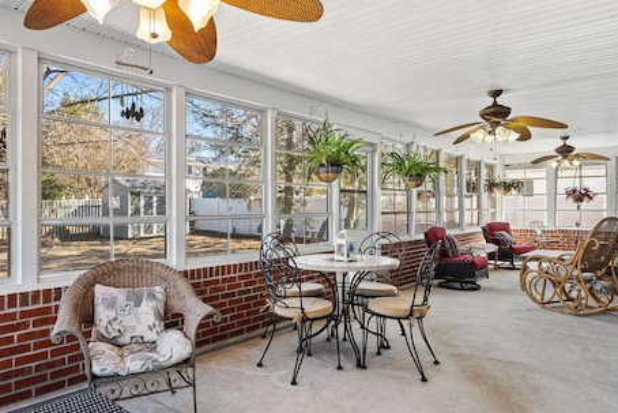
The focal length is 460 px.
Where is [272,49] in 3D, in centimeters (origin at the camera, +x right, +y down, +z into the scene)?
(-29, -121, 365)

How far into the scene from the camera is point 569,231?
10.1m

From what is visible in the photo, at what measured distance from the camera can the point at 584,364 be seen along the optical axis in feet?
11.7

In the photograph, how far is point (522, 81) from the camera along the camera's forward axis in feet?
15.0

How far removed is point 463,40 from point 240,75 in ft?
6.30

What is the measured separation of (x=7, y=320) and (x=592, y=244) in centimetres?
570

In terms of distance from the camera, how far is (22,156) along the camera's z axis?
2.82 metres

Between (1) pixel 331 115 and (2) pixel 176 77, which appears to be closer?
(2) pixel 176 77

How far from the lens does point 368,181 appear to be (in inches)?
249

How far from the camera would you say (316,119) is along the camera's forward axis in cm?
523

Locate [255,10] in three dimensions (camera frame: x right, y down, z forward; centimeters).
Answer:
(-20, -71, 172)

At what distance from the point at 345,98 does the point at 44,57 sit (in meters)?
3.16

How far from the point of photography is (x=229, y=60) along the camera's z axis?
388 cm

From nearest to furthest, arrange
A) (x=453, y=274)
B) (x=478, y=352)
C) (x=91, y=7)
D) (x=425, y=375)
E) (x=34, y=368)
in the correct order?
(x=91, y=7) → (x=34, y=368) → (x=425, y=375) → (x=478, y=352) → (x=453, y=274)

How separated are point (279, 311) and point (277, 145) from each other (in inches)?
78.0

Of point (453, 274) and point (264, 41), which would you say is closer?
point (264, 41)

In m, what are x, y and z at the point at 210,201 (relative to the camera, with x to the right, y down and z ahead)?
(-0.89, -0.05, 4.11)

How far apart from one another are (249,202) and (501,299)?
3.68 metres

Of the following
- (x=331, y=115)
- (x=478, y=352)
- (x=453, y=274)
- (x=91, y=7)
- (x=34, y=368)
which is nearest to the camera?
(x=91, y=7)

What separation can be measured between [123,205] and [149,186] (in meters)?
0.27

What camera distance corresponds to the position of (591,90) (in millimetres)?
5082

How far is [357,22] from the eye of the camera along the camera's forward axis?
10.4 ft

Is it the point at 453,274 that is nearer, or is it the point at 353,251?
the point at 353,251
